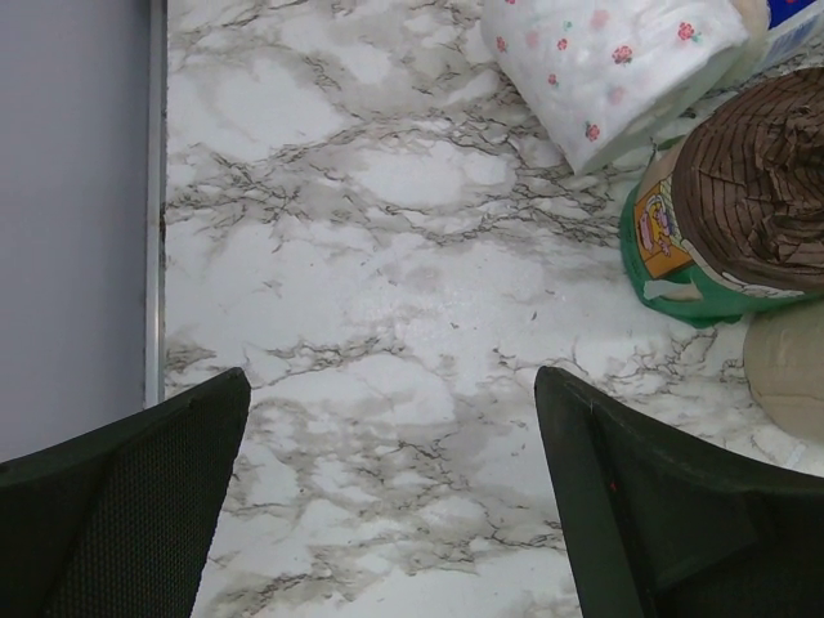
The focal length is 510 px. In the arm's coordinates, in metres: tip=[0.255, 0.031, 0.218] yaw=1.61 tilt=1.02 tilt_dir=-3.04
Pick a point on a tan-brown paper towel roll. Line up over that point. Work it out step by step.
Tan-brown paper towel roll: at (786, 340)
Spot straight below the gripper: (437, 384)
Offset right in the image ≈ 0.203 m
Offset up in the image ≈ 0.021 m
Image right, in the arm's axes = (cos(yaw), sin(yaw)) = (cos(1.61), sin(1.61)) = (-0.039, 0.999)
Image up, in the arm's axes = (-sin(yaw), cos(yaw)) = (-0.999, -0.039)
Move = offset right × image right + offset up × image up = 0.203 × (-0.039, 0.999) + 0.021 × (-0.999, -0.039) = (-0.029, 0.202) m
Target = tip + move = (0.255, 0.031) + (-0.029, 0.202) = (0.226, 0.233) m
Distance to move = √((-0.029)² + 0.202²) = 0.204 m
Lined up before moving (within 0.02 m)? 0.204 ≥ 0.02, so no
